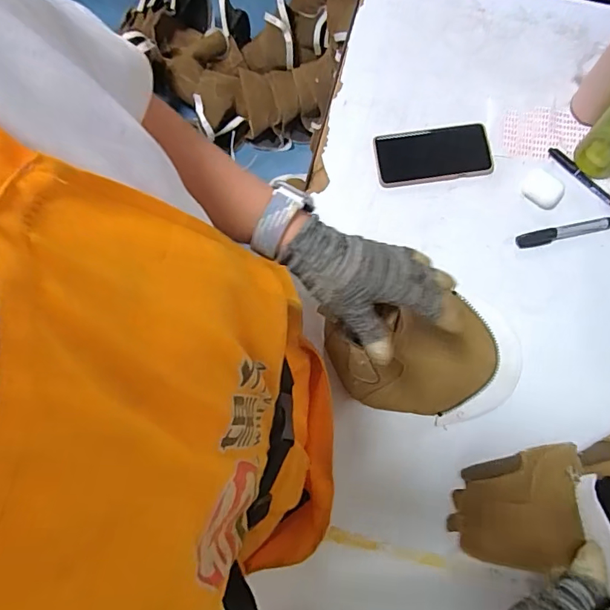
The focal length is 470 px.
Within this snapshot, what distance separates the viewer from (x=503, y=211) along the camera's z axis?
63.5cm

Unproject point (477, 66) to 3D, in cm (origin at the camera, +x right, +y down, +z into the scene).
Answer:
(26.7, -36.6, 69.5)

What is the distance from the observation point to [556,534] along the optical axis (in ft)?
1.417

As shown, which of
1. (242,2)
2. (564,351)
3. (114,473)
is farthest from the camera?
(242,2)

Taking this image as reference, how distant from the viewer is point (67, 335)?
203mm

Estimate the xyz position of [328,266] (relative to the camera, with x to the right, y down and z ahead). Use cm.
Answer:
(2.2, -3.3, 39.9)

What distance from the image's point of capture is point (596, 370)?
57.7cm

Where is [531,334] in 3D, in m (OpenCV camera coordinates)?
(0.307, 0.039, 0.602)

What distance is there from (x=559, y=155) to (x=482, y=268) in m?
0.211

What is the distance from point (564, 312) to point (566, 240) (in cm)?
10.2

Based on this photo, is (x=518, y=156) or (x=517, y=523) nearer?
(x=517, y=523)

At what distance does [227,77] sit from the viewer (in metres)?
1.559

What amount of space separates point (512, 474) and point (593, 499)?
14.3cm

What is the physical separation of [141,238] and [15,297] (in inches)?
2.46

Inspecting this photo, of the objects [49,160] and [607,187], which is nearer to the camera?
[49,160]

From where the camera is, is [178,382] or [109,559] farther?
[178,382]

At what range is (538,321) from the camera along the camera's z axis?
604mm

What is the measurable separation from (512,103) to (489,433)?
48.7cm

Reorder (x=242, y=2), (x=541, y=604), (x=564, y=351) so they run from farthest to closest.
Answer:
(x=242, y=2) → (x=564, y=351) → (x=541, y=604)

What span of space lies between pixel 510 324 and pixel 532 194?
19.0 cm

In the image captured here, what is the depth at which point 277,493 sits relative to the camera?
397mm

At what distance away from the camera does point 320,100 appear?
1523 millimetres

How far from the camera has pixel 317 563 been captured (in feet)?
1.855
